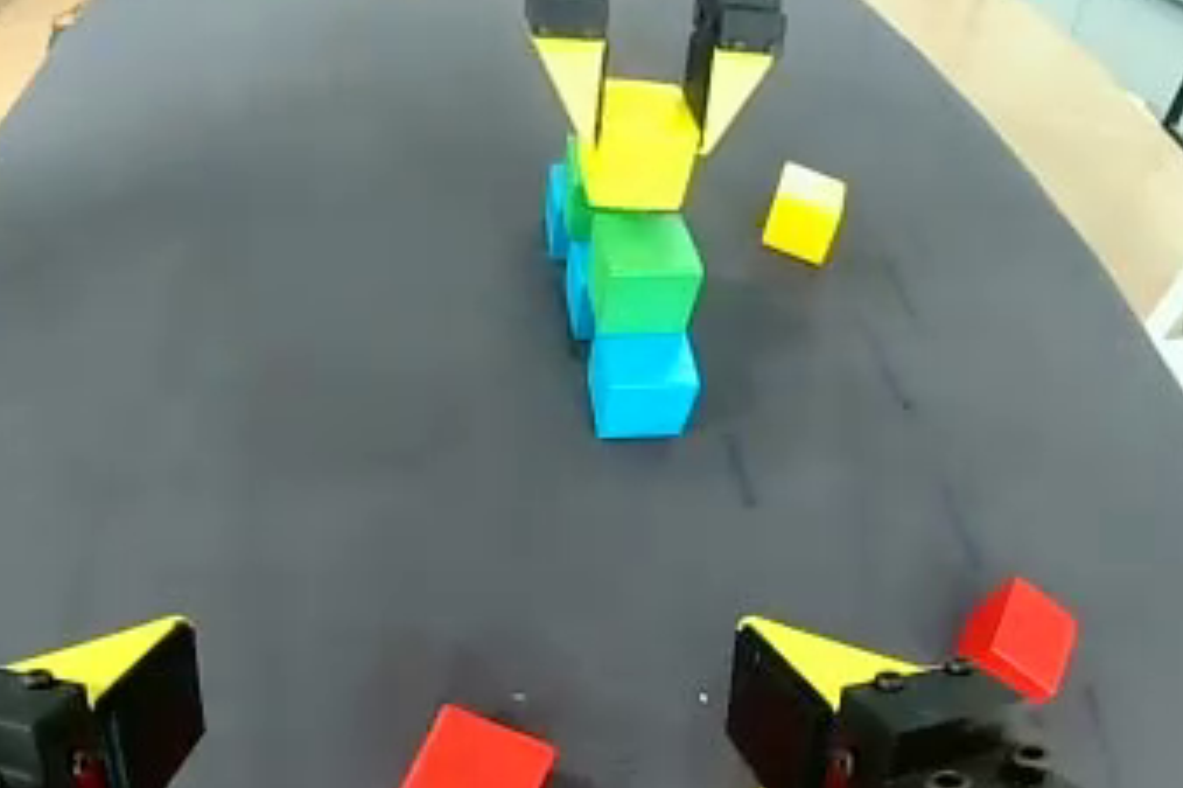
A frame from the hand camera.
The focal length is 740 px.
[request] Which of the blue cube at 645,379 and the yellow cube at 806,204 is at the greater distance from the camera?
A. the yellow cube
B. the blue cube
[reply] A
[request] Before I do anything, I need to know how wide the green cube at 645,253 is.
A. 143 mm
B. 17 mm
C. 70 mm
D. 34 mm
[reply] D
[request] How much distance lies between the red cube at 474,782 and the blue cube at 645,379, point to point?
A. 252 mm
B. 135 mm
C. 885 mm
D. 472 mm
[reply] B
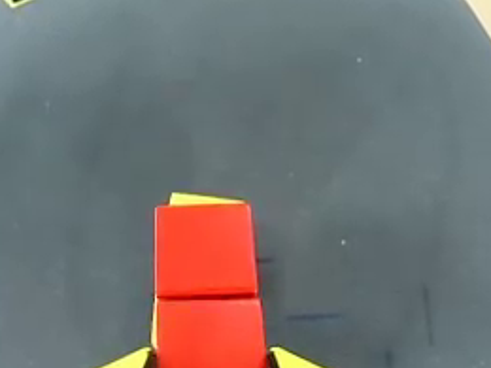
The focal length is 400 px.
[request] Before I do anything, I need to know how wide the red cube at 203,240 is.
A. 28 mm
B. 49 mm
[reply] A
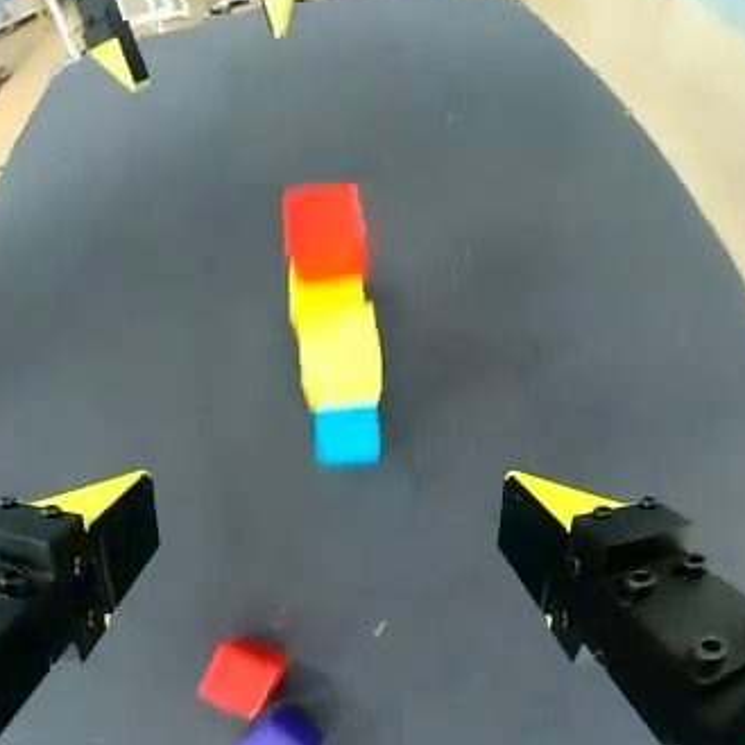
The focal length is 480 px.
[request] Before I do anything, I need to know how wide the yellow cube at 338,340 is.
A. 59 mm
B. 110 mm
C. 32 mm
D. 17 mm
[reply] C
